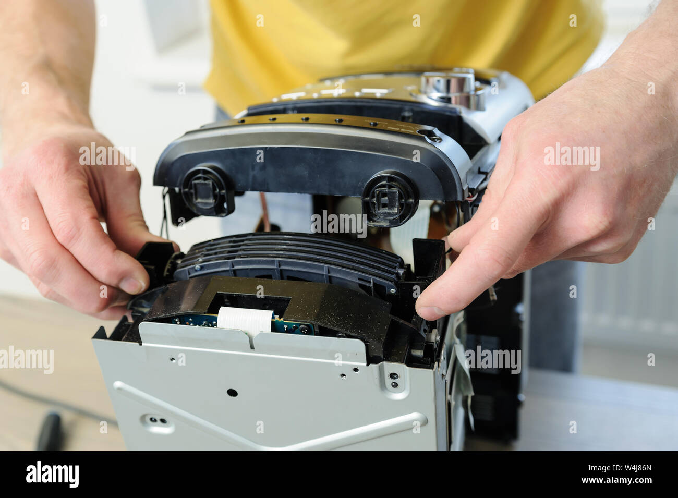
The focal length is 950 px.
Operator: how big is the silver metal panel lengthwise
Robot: 19.3 cm, roughly.
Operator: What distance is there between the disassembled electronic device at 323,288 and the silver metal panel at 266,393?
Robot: Roughly 7.1 cm in a straight line.
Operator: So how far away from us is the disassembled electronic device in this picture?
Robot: Looks like 53.6 cm.
